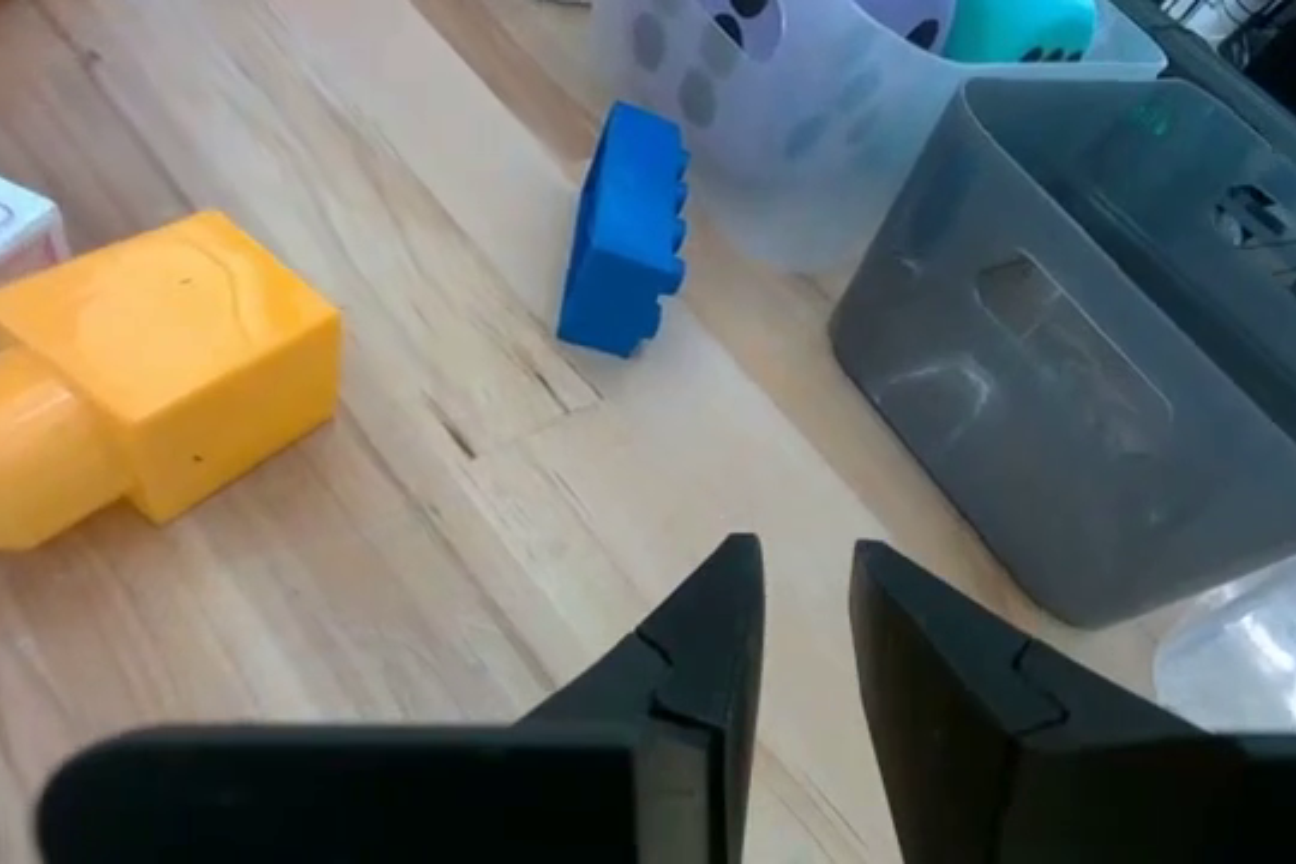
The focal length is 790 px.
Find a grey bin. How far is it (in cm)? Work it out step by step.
Location: (1126, 478)
Edges: (959, 94), (1184, 595)
Span in pixels = √((1184 - 959)² + (595 - 94)²) = 549 px
Real span ≈ 13.1 cm
Depth = focal length × real span / span in pixels = 790 × 13.1 / 549 = 18.9 cm
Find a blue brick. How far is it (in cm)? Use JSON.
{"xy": [625, 272], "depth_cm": 18.3}
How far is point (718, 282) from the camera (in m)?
0.24
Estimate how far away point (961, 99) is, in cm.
18.3
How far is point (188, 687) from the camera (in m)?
0.12
